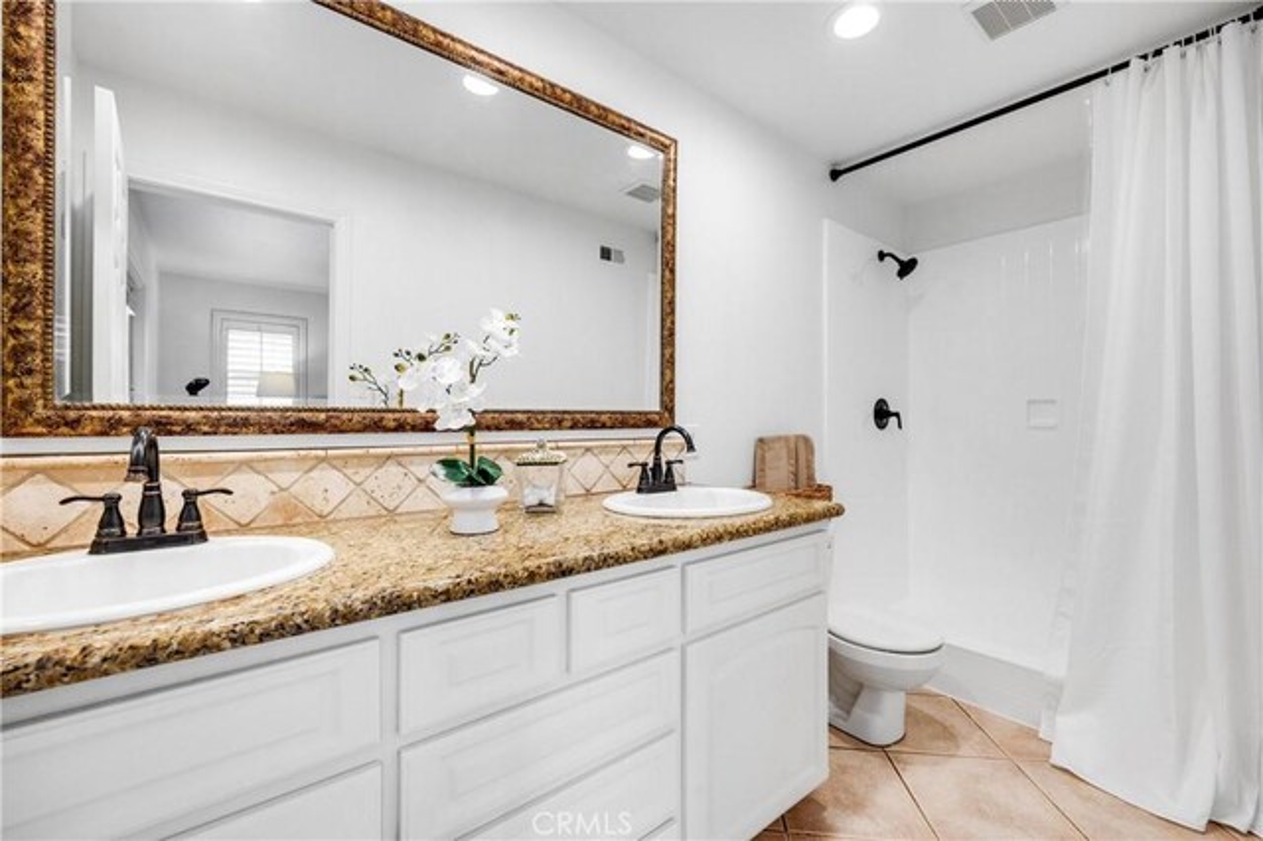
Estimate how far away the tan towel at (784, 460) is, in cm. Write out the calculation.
Edge pixels: (753, 463), (815, 463)
Real size ~ 24.2 cm
Size in the image = 815 - 753 = 62 px
Focal length ~ 560 px
Distance from the camera = focal length * real size / size in the image = 560 * 24.2 / 62 = 218.6 cm
